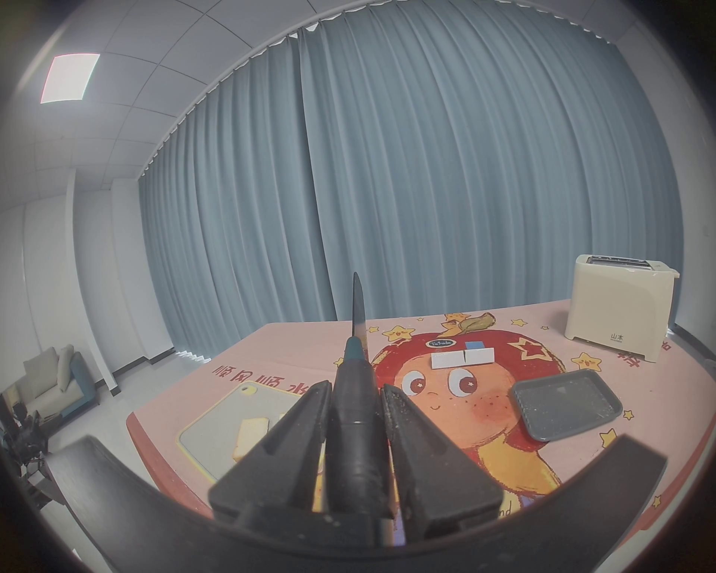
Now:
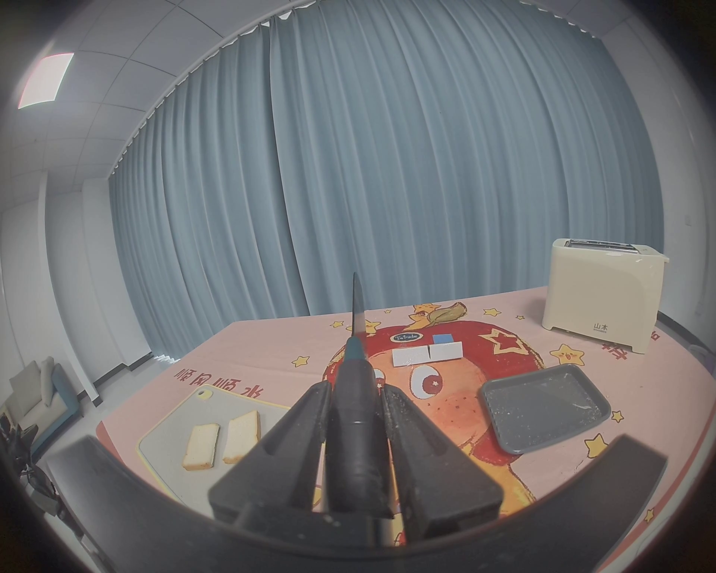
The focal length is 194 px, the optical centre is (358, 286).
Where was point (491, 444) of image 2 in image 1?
[521, 434]
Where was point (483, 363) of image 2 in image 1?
[512, 367]
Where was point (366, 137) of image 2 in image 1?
[396, 150]
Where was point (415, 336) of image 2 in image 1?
[449, 342]
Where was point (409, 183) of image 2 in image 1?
[438, 196]
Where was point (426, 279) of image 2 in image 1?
[452, 290]
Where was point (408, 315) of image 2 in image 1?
[441, 323]
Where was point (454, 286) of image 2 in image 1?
[479, 297]
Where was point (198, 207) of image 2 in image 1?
[230, 212]
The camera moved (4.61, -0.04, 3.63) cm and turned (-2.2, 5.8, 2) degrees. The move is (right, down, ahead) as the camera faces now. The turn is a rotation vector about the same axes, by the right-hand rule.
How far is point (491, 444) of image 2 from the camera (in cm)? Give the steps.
In image 1: (521, 434)
Lens distortion: too large to triangulate
Estimated depth ≈ 14.3 cm
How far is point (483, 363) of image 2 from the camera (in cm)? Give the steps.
In image 1: (512, 367)
Lens distortion: too large to triangulate
Estimated depth ≈ 26.1 cm
